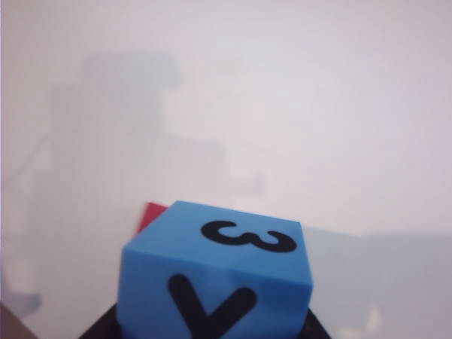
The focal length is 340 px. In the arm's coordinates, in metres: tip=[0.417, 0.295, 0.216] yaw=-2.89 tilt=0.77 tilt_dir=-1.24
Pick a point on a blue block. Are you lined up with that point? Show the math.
Blue block: pixel (214, 286)
Going straight down, the gripper lands at: (213, 313)
Error right in the image: about 0.001 m
Error up in the image: about 0.007 m
Image right, in the arm's axes = (cos(yaw), sin(yaw)) = (cos(-2.89), sin(-2.89)) = (-0.969, -0.249)
Image up, in the arm's axes = (-sin(yaw), cos(yaw)) = (0.249, -0.969)
Move = error right * image right + error up * image up = 0.001 * (-0.969, -0.249) + 0.007 * (0.249, -0.969) = (0.001, -0.007) m
New position = tip + move = (0.417, 0.295) + (0.001, -0.007) = (0.418, 0.288) m
Length of the move = sqrt(0.001^2 + (-0.007)^2) = 0.007 m
Lined up (within 0.02 m)? 0.007 < 0.02, so yes
